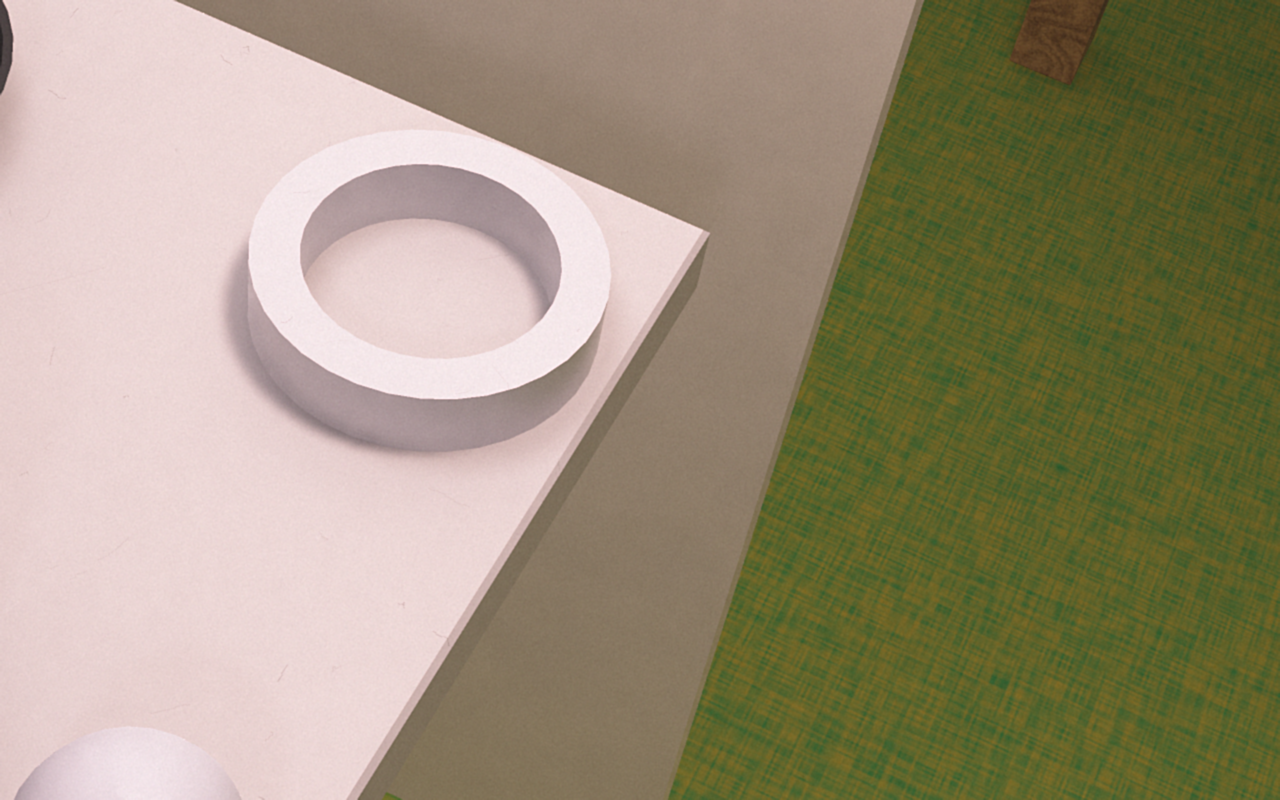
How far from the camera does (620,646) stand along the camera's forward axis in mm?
1266

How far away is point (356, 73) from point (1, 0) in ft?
1.158

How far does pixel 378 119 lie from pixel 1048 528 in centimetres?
110.3

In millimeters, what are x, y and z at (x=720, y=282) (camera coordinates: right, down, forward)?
(37, -54, 1027)

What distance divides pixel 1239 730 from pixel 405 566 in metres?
1.157

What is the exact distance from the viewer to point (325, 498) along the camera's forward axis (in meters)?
0.622

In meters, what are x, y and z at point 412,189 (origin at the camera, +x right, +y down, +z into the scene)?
(-0.069, -0.064, 0.682)

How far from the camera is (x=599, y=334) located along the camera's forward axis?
0.659 meters

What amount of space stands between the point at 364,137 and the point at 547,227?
0.063 m

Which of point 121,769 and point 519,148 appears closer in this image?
point 121,769

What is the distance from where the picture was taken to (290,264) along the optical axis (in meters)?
0.642

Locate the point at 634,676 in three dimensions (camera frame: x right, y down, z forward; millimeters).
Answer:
(-3, 158, 1281)

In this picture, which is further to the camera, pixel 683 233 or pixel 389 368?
pixel 683 233

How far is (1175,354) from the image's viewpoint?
186.4cm

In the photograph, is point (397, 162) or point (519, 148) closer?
point (397, 162)

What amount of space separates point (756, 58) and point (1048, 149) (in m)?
1.121

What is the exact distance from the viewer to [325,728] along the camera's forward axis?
0.577 meters

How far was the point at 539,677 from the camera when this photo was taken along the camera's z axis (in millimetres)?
1325

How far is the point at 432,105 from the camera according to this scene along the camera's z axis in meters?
1.026

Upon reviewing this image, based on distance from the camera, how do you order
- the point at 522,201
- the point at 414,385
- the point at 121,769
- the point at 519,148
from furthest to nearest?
the point at 519,148 > the point at 522,201 > the point at 414,385 > the point at 121,769

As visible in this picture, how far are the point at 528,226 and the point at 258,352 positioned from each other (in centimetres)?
9.0

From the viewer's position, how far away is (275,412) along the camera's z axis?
0.638 metres

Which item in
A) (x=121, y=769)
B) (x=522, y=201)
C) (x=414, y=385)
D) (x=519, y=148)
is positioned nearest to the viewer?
(x=121, y=769)
